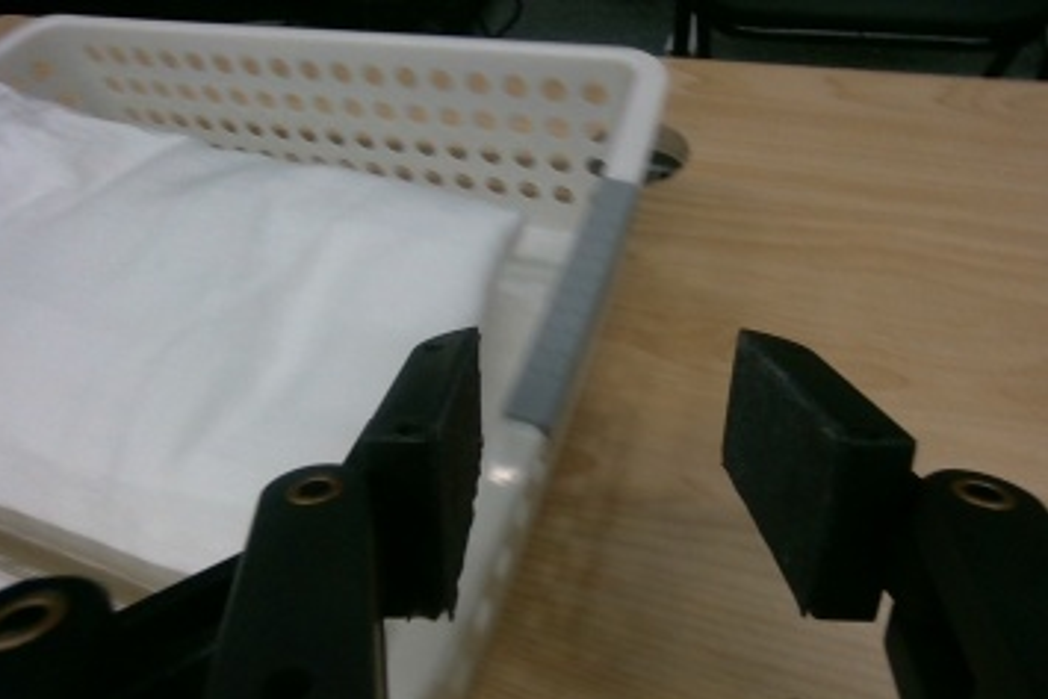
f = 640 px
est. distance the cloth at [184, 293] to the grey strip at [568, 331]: 12.3 cm
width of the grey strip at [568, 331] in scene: 1.1 cm
